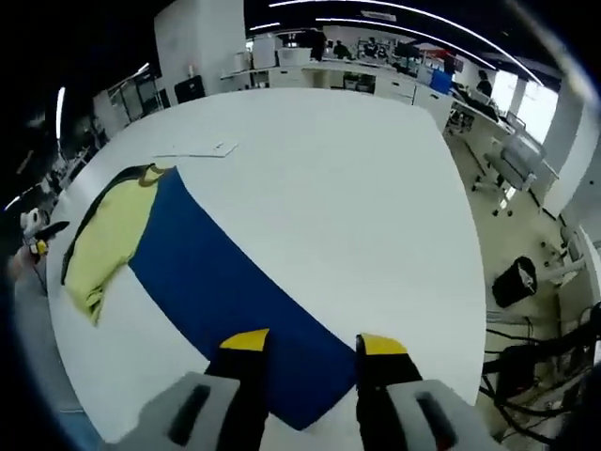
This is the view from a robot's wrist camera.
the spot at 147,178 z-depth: 12.0 in
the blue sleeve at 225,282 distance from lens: 7.2 in
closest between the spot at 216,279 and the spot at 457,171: The spot at 216,279
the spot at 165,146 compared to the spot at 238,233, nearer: The spot at 238,233
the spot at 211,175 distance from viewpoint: 11.4 in
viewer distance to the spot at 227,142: 14.1 in
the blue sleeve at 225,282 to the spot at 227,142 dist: 12.7 in
